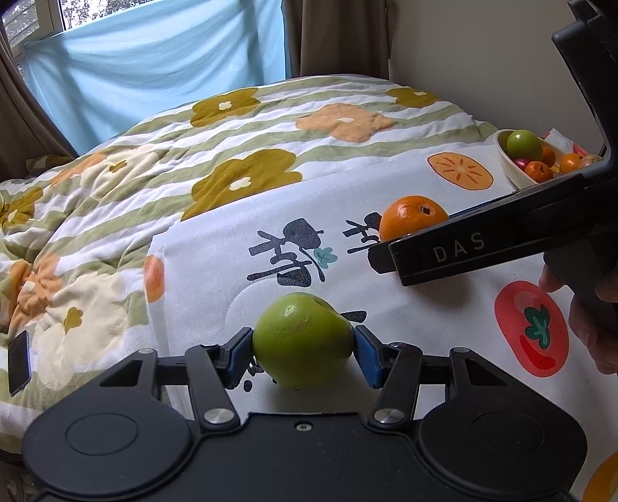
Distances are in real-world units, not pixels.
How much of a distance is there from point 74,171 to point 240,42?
0.98 m

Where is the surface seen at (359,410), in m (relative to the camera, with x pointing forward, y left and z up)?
(0.150, -0.032, -0.082)

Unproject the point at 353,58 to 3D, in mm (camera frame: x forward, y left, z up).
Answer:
(1197, -256, 1091)

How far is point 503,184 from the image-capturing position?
0.909ft

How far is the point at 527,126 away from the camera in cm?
71.7

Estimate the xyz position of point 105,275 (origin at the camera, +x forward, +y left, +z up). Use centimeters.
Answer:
(48.8, 40.6, -1.4)

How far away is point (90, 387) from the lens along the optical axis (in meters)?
0.06

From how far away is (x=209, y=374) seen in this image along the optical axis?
0.272 ft

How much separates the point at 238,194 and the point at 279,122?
36.4 centimetres

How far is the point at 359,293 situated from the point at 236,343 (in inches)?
4.24

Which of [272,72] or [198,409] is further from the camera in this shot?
[272,72]

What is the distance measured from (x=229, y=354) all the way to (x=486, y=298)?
187 mm

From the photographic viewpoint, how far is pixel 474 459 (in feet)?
0.14

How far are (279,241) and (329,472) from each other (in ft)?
0.66

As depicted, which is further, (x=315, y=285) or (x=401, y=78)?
(x=401, y=78)

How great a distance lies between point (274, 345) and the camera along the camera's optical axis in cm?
12.7

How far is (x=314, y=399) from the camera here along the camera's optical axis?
0.515ft

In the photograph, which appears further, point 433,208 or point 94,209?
point 94,209

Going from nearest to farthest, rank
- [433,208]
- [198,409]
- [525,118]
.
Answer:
[198,409] → [433,208] → [525,118]

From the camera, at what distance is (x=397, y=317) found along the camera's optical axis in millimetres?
186

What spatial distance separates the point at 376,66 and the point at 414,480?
166.6cm

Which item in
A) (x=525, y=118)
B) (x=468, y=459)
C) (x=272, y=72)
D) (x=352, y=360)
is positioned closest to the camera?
(x=468, y=459)

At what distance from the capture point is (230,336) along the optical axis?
0.606 ft
